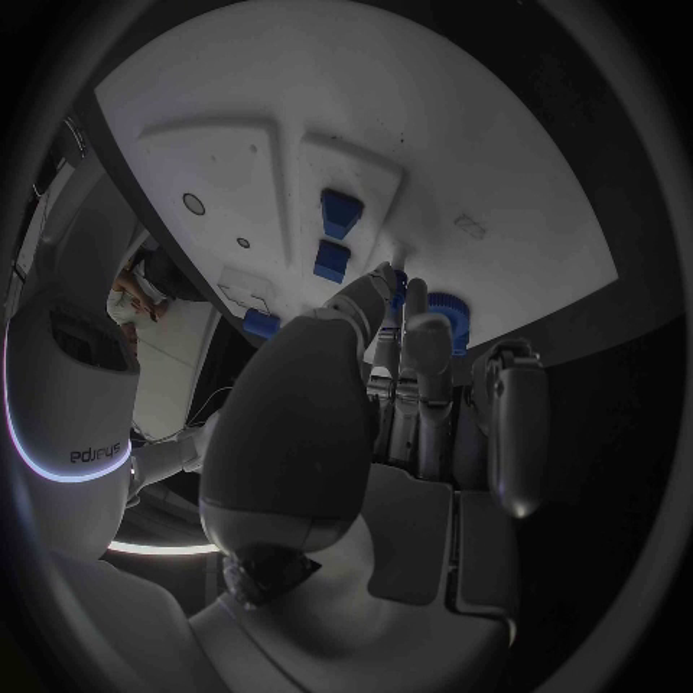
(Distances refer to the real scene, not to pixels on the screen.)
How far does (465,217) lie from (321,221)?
0.292ft

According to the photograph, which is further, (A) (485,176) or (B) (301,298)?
(B) (301,298)

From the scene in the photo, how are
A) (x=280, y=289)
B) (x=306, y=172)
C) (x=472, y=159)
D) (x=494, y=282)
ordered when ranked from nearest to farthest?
(x=472, y=159), (x=306, y=172), (x=494, y=282), (x=280, y=289)

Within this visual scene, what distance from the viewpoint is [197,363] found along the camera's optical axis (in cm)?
131.8

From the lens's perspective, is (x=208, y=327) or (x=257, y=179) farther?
(x=208, y=327)

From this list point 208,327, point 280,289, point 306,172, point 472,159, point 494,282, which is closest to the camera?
point 472,159

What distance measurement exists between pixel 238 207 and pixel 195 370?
5.509ft

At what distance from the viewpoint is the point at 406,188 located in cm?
9.2

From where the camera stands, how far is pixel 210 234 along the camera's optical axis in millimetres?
148

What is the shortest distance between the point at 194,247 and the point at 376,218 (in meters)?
0.223

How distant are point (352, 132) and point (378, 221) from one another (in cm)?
4.4

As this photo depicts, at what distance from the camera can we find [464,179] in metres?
0.076

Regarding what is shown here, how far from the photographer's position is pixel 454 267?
131 mm

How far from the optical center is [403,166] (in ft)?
0.269

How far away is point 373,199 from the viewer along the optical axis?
0.313 ft

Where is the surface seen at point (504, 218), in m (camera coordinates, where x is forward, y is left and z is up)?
(0.083, -0.088, 0.059)

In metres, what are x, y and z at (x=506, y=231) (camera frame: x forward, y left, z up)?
(0.089, -0.094, 0.056)

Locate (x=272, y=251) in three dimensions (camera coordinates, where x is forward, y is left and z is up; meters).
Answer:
(0.160, 0.069, 0.068)

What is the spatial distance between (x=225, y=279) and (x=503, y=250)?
0.277m

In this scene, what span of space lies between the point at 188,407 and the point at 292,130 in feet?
5.890

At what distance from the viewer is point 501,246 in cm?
9.8

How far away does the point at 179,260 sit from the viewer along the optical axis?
0.768 ft
